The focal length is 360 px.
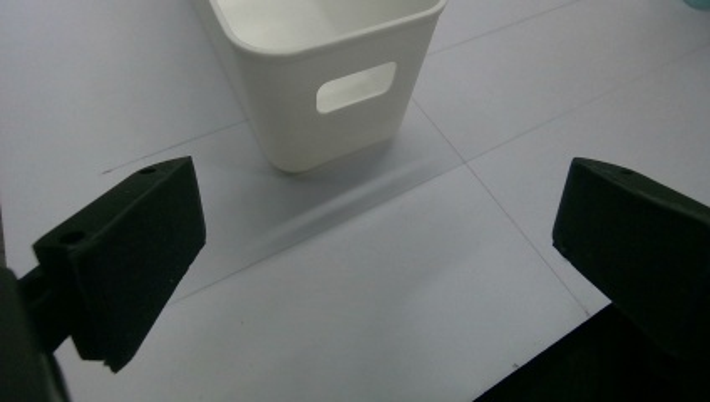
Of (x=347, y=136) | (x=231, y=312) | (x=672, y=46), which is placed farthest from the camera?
(x=672, y=46)

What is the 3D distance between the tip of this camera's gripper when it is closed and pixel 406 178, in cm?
11.6

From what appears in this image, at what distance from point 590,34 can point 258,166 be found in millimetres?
288

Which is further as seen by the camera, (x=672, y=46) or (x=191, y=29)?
(x=672, y=46)

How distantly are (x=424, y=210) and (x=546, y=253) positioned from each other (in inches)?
2.82

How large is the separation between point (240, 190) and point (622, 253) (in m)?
0.183

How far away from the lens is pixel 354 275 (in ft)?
0.622

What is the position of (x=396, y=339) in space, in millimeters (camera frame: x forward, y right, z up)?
(176, 20, -67)

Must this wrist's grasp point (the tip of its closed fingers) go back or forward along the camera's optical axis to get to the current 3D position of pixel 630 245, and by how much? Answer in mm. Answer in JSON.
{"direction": "back", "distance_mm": 38}

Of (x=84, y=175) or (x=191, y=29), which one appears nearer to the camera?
(x=84, y=175)

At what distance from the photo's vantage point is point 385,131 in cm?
21.7

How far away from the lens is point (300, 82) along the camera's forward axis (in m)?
0.148

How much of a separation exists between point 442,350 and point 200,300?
0.398 ft

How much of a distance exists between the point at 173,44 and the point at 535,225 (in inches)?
10.86

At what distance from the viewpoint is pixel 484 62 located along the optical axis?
10.79 inches

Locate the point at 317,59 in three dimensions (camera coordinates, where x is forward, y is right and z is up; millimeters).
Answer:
(140, -15, 55)

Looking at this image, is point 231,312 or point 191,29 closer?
point 231,312

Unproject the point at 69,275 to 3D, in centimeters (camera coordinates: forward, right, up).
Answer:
(5.4, -4.3, -1.1)

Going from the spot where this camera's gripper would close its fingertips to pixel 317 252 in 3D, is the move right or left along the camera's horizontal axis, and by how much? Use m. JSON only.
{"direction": "left", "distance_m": 0.025}

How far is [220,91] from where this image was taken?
0.804 ft

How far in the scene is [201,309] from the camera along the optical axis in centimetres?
17.7

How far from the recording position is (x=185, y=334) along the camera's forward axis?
0.171 metres

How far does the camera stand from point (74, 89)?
238 mm

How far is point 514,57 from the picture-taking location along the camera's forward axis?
278 millimetres

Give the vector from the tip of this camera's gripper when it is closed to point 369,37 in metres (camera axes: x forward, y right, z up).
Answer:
(0.035, 0.001, 0.060)

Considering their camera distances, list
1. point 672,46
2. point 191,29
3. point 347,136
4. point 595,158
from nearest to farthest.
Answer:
point 347,136, point 595,158, point 191,29, point 672,46
